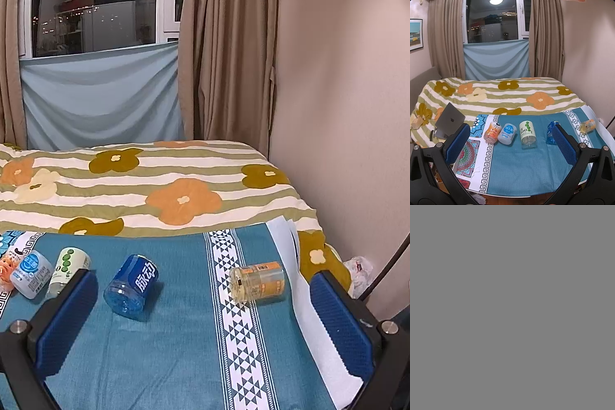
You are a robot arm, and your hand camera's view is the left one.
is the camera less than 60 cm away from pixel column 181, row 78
nope
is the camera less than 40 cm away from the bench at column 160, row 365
yep
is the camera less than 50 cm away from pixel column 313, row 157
nope
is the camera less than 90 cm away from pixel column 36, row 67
nope
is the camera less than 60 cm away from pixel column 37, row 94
nope
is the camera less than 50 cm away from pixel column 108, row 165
nope
